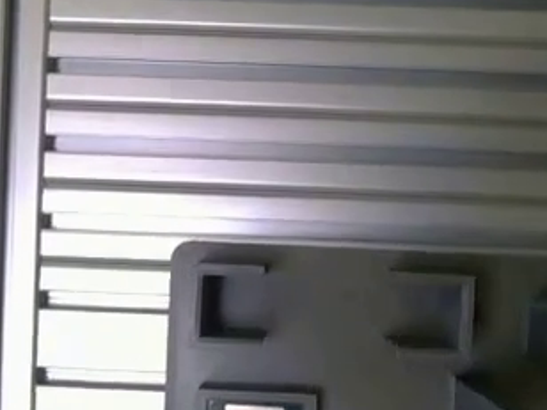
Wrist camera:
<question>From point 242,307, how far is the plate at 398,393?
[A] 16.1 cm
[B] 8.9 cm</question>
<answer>B</answer>
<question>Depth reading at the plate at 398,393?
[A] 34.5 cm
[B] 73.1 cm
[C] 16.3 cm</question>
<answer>A</answer>
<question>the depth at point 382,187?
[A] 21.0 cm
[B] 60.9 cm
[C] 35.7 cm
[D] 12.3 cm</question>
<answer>C</answer>
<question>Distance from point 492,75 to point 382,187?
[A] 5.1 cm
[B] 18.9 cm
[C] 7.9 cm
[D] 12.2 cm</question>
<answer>C</answer>
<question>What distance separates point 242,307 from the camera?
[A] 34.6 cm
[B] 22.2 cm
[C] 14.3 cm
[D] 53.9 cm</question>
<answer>A</answer>
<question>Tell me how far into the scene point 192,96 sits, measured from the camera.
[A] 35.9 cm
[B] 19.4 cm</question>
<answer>A</answer>
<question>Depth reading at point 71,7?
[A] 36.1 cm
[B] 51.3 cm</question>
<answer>A</answer>
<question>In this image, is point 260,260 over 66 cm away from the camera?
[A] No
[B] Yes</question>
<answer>A</answer>
